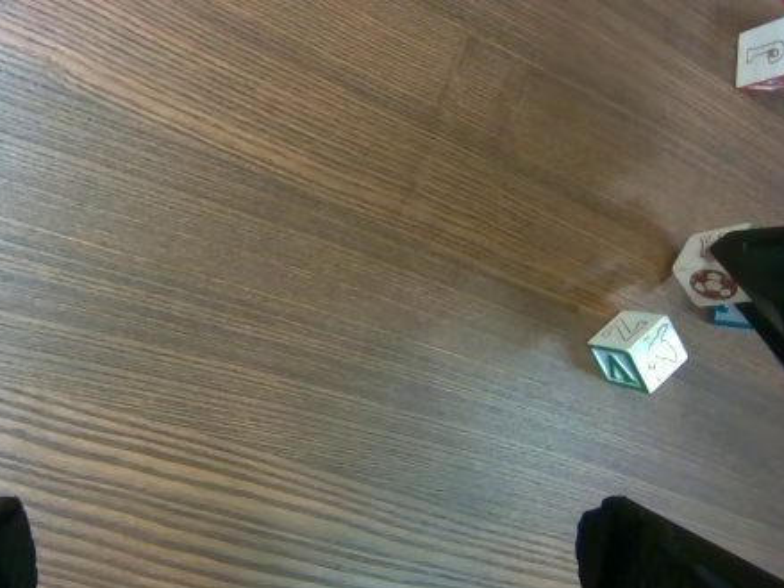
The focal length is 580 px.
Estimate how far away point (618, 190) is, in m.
0.31
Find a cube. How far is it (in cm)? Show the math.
Location: (638, 347)
Opposite edges: (606, 380), (669, 321)
Size in the image = √((669 - 606)² + (380 - 321)²) = 86 px
True size ≈ 4.4 cm
Distance from the camera = focal length × true size / size in the image = 580 × 4.4 / 86 = 29.7 cm
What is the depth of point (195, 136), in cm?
24.6
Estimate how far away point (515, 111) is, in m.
0.29
